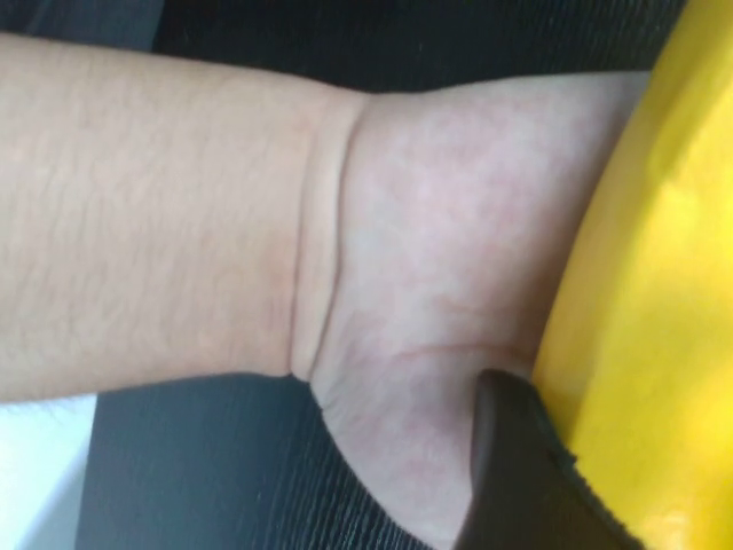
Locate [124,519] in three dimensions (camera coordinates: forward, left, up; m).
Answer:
(0.466, 0.158, -0.153)

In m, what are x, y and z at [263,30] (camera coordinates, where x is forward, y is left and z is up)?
(0.332, 0.047, 0.124)

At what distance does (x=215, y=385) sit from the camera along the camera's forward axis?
0.410 meters

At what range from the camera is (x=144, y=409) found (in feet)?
1.419

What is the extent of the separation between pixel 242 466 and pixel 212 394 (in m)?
0.047

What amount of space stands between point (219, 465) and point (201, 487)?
0.023 metres

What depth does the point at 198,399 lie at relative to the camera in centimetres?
41.7

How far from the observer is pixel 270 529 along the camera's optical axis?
418 millimetres

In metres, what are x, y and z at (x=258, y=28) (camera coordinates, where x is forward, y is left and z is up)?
(0.333, 0.050, 0.125)

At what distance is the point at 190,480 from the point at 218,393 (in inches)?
2.57

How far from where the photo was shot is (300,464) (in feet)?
1.307

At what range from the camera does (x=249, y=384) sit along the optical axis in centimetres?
39.9

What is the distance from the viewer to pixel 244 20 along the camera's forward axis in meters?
0.334

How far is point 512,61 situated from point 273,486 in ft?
0.877

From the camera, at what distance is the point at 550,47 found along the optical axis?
0.287 metres

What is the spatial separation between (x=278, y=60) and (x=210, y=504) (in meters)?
0.267

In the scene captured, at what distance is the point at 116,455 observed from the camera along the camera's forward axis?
1.485ft

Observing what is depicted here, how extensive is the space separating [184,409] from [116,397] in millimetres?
54
